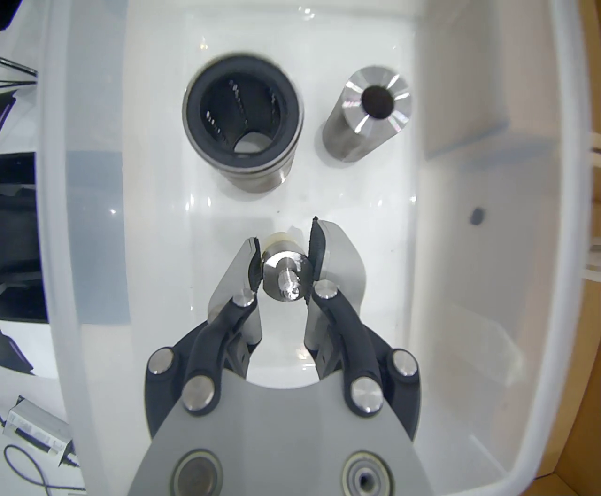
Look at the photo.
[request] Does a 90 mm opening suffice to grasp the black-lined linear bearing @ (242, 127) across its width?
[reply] Yes.
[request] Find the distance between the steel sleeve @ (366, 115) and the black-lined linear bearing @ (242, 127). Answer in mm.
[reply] 77 mm.
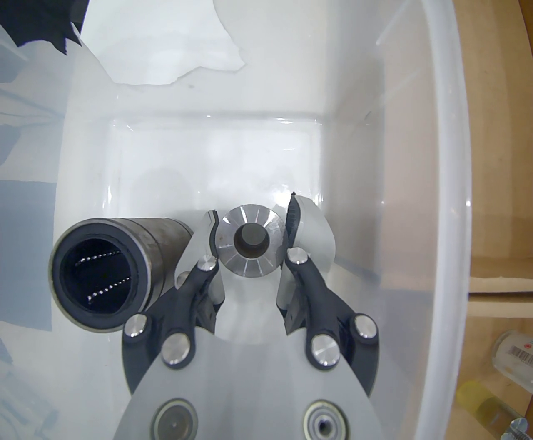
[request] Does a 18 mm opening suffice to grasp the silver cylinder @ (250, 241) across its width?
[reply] No.
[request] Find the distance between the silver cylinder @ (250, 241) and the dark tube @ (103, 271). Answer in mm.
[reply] 85 mm.
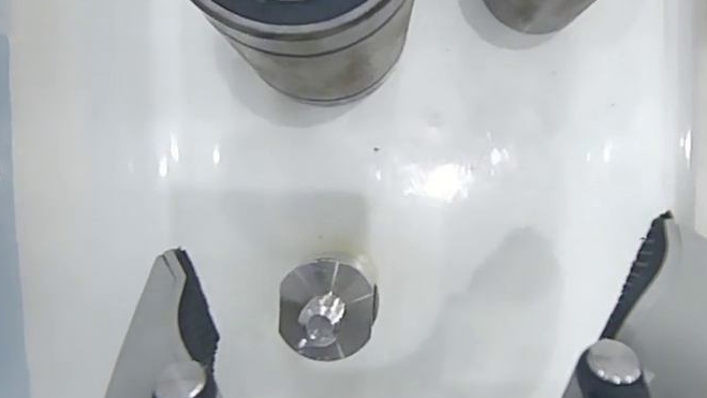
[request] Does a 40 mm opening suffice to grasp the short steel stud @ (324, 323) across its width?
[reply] Yes.
